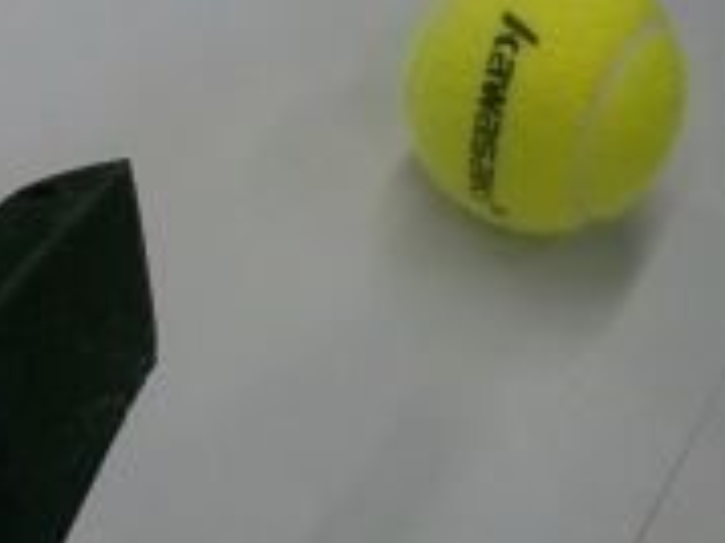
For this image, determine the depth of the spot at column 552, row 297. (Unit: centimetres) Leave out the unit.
21.5

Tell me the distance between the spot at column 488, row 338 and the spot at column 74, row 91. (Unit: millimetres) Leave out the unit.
128

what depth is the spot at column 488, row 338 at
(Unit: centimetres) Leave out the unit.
20.6

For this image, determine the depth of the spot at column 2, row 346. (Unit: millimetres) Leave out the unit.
75

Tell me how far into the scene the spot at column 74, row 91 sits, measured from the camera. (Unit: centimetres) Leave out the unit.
24.1

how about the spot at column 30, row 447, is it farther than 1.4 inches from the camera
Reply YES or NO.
YES

